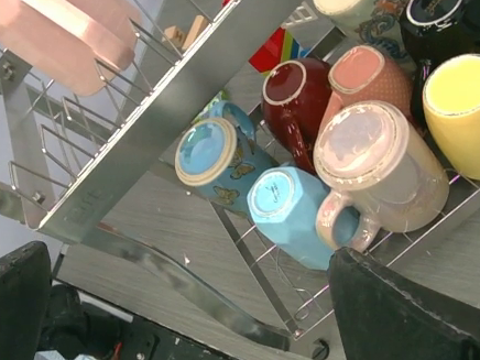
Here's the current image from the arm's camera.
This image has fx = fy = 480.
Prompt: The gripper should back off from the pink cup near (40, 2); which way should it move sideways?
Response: right

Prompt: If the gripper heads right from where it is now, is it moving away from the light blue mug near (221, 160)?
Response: no

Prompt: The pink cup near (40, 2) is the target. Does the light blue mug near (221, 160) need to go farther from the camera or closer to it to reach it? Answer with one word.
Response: closer

